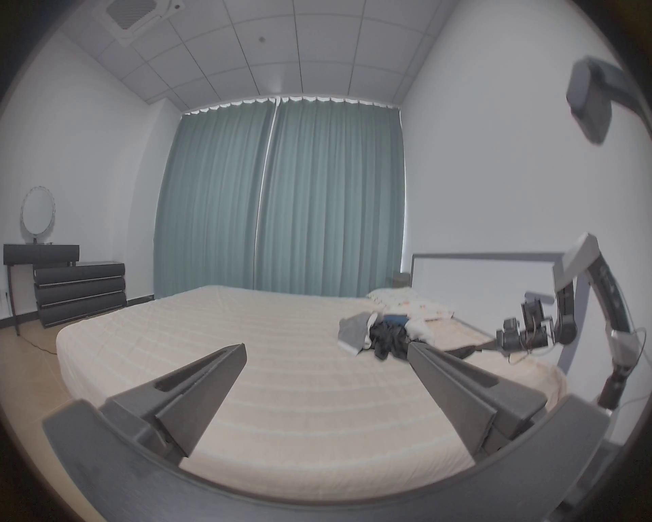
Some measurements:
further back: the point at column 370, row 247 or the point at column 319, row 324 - the point at column 370, row 247
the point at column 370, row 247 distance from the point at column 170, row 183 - 9.4 ft
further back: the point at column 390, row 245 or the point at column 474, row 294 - the point at column 390, row 245
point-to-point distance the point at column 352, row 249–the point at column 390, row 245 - 1.5 ft
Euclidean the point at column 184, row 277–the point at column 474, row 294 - 9.6 ft
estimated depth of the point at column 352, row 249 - 6.5 ft
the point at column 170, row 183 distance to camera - 6.1 ft
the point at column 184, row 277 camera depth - 6.4 ft
